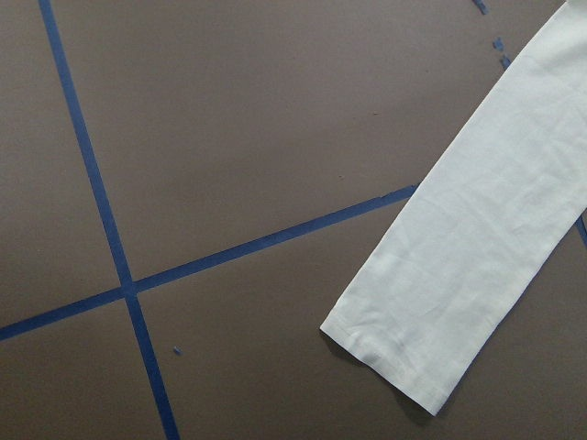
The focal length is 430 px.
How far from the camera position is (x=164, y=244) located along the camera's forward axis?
1.191 ft

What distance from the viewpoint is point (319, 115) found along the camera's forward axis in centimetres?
39.1

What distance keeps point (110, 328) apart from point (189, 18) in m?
0.288

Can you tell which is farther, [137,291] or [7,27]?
[7,27]

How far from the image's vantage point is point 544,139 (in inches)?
15.71

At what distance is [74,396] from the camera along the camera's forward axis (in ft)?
1.109

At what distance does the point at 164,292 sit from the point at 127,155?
125 mm

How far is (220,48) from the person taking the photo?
0.397 metres

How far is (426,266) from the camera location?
1.219 feet

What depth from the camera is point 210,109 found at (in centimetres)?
38.6

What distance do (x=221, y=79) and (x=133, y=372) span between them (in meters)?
0.265

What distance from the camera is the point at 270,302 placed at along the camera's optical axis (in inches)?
14.17

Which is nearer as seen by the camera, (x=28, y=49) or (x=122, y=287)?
(x=122, y=287)

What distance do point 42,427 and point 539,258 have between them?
17.24 inches

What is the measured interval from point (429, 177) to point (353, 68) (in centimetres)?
12.5

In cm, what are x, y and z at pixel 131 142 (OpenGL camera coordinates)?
(-14.3, 7.1, -37.6)

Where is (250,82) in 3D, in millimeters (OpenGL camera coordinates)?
(-40, 129, -393)

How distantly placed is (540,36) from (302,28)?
0.236 metres

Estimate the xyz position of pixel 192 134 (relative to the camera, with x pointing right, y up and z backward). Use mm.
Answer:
(-91, 79, -381)

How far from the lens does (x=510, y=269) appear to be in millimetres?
375

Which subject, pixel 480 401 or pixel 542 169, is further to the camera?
pixel 542 169
